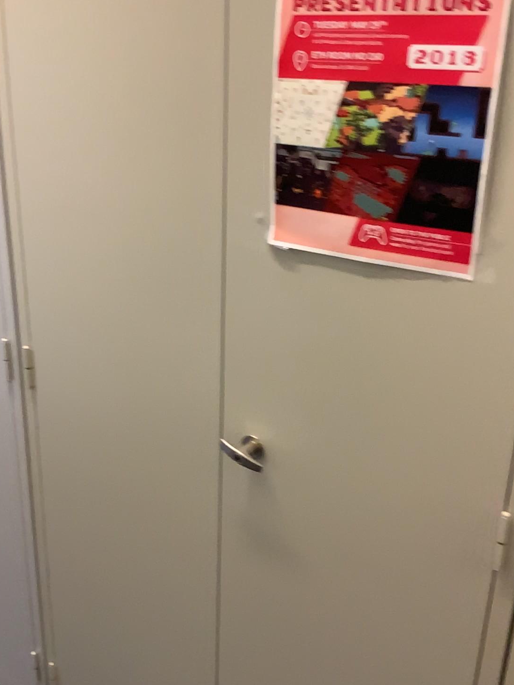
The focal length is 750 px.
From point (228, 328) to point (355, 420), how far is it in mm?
246

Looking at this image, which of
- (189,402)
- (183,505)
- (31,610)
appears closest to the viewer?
(189,402)

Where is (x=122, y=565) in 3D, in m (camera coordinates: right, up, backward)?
(-0.27, -0.45, -1.51)

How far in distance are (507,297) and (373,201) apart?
0.21 meters

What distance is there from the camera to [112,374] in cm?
137

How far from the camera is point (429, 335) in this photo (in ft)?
3.26

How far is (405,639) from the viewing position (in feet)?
3.81

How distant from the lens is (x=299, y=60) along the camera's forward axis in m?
0.97

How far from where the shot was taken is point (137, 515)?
1443 millimetres

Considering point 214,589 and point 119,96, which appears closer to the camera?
point 119,96

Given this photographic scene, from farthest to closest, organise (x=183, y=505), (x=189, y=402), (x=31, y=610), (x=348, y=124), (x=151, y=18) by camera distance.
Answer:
(x=31, y=610) → (x=183, y=505) → (x=189, y=402) → (x=151, y=18) → (x=348, y=124)

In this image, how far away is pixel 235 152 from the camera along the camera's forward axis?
1077 mm

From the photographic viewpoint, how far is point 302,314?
1099 mm

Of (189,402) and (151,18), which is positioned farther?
(189,402)

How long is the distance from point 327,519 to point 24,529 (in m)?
0.82

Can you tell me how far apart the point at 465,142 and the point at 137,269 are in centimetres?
59

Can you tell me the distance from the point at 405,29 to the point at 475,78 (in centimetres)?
11

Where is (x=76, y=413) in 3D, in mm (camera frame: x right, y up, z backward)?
(-349, -137, -1457)

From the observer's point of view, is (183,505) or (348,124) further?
(183,505)

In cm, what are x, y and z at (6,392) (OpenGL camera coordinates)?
(-52, -10, -156)

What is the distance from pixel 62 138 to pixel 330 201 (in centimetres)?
52

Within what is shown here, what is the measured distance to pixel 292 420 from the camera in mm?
1169

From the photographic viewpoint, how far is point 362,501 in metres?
1.13
